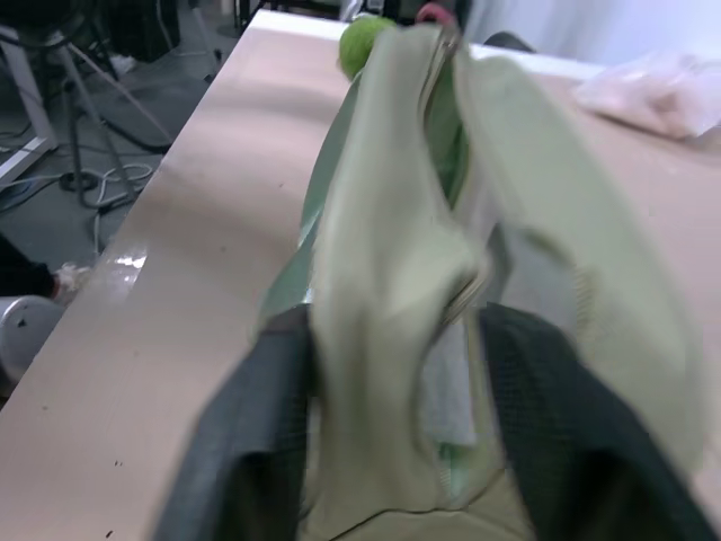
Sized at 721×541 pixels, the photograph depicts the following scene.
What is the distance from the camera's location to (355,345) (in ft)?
0.273

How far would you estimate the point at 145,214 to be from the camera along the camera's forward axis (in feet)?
1.072

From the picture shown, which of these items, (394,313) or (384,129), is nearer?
(394,313)

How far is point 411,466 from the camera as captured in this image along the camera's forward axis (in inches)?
3.63

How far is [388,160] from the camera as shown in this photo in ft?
0.361

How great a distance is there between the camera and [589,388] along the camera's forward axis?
0.067 metres

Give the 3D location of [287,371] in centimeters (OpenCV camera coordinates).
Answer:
(-1.1, 1.6, 7.0)

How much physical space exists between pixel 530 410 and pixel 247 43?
2.203ft

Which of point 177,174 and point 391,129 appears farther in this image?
point 177,174

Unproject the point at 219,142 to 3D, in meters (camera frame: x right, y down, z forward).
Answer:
(-0.129, -0.121, 0.416)

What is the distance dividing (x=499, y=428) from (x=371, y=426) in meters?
0.024

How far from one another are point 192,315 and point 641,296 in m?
0.234

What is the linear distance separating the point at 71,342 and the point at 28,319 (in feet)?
0.651

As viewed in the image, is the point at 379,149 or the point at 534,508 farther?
the point at 379,149

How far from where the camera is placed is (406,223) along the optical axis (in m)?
0.100

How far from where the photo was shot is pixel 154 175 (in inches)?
14.37

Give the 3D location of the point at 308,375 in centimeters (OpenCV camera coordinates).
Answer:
(-0.8, 1.8, 7.6)

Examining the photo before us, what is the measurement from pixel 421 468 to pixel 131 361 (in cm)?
19.7

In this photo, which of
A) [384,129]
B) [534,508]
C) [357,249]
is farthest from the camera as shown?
[384,129]

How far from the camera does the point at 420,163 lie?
114 millimetres

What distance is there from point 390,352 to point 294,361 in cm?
2.0

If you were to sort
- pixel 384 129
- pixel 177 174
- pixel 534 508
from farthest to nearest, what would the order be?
pixel 177 174 > pixel 384 129 > pixel 534 508

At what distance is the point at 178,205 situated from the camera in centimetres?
34.0
